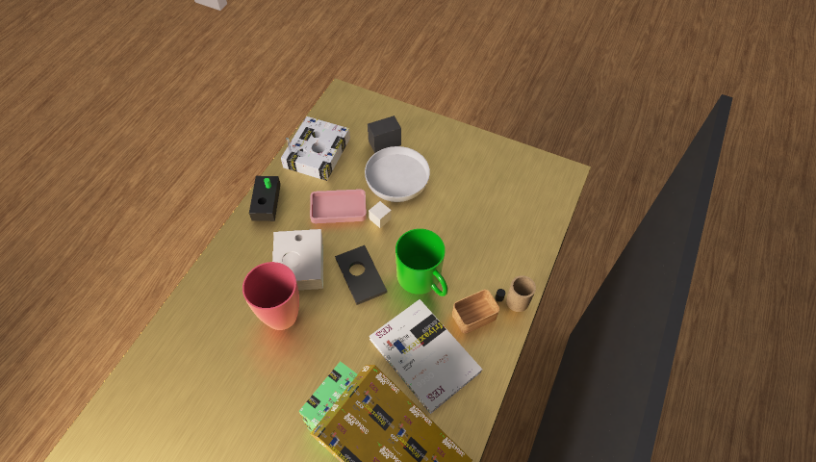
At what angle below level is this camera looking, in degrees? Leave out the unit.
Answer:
57
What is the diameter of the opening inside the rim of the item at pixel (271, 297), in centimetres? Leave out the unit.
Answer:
8.8
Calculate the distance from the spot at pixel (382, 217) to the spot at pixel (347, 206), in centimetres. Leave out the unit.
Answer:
9.5
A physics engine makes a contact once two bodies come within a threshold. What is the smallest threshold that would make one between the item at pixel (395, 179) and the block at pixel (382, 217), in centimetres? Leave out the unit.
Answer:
2.3
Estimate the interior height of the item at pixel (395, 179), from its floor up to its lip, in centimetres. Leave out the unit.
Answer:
2.0
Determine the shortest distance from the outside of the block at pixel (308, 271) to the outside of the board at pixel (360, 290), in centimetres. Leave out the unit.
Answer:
2.5
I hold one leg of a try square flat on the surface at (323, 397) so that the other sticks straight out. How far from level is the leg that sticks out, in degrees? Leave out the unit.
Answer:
90
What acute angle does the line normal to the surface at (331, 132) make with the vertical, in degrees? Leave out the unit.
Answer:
0
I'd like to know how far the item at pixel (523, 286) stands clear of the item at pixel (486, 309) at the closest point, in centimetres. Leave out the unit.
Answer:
3.0
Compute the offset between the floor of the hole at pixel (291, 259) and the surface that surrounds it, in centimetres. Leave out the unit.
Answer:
0.4
